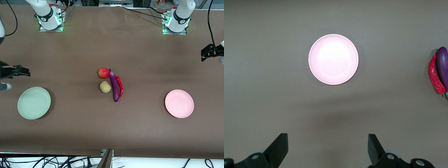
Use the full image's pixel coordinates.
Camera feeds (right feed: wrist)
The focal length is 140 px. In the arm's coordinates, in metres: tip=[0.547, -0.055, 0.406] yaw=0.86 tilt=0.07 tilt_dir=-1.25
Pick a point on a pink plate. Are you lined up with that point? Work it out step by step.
Pink plate: at (334, 59)
Spot straight below the gripper: (338, 85)
Gap right in the image ~ -0.015 m
Gap up in the image ~ 0.107 m
Image right, in the arm's axes = (cos(yaw), sin(yaw)) = (cos(0.86), sin(0.86)) = (0.652, 0.758)
Image up, in the arm's axes = (-sin(yaw), cos(yaw)) = (-0.758, 0.652)
Move = gap right * image right + gap up * image up = -0.015 * (0.652, 0.758) + 0.107 * (-0.758, 0.652) = (-0.091, 0.058) m
New position = tip + move = (0.547, -0.055) + (-0.091, 0.058) = (0.456, 0.003) m
Distance to move = sqrt((-0.091)**2 + 0.058**2) = 0.108 m
Lined up (within 0.02 m)? 0.108 >= 0.02, so no
